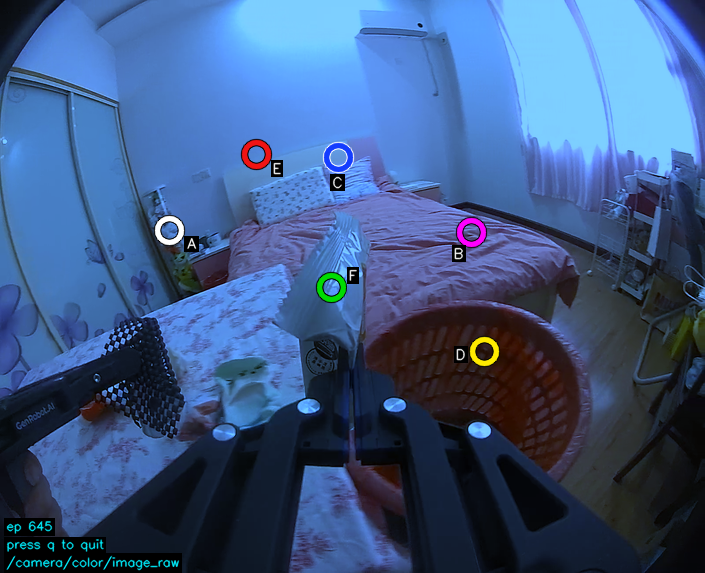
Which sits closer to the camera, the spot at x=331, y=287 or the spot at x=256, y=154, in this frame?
The spot at x=331, y=287.

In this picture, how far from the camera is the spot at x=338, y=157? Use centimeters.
233.4 centimetres.

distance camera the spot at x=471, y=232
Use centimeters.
117.5 centimetres.

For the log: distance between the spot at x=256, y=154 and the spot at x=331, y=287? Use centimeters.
257.8 centimetres.

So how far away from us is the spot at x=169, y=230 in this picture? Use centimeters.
201.0 centimetres.

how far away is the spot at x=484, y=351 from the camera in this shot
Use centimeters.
35.7 centimetres.

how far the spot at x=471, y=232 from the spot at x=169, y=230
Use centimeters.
237.2 centimetres.

